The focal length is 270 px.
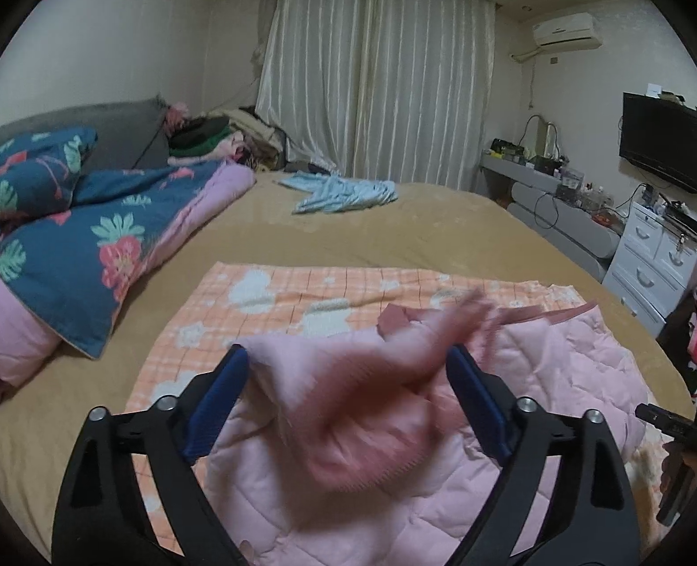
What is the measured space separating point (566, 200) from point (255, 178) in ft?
7.226

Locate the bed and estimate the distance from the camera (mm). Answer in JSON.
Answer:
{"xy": [391, 229], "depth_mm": 857}

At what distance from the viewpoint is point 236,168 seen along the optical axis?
1159mm

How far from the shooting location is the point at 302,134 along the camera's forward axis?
2240mm

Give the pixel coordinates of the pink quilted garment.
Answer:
[563,375]

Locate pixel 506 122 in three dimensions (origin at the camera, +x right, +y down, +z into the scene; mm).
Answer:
(1719, -1721, 2206)

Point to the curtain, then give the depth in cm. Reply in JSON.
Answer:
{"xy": [373, 83], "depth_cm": 199.6}

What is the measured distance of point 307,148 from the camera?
2.313m

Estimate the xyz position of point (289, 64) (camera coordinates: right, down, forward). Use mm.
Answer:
(-529, -1972, 1839)

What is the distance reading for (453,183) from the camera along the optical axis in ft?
8.333

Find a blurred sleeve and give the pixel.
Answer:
(391, 376)

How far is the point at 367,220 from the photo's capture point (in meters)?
0.913

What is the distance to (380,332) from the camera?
0.413 m

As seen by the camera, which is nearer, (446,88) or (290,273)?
(290,273)

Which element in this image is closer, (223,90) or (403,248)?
(403,248)

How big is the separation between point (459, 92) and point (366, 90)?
0.924m

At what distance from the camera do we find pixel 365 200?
100.8 centimetres

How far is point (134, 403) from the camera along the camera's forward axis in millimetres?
275

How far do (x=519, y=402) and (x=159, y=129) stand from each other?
80.80 inches

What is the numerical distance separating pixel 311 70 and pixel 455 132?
150.1 cm

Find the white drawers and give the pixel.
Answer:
[652,265]

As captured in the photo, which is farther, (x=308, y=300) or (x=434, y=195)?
(x=434, y=195)

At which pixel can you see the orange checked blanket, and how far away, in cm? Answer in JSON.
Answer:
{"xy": [302, 287], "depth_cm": 54.4}
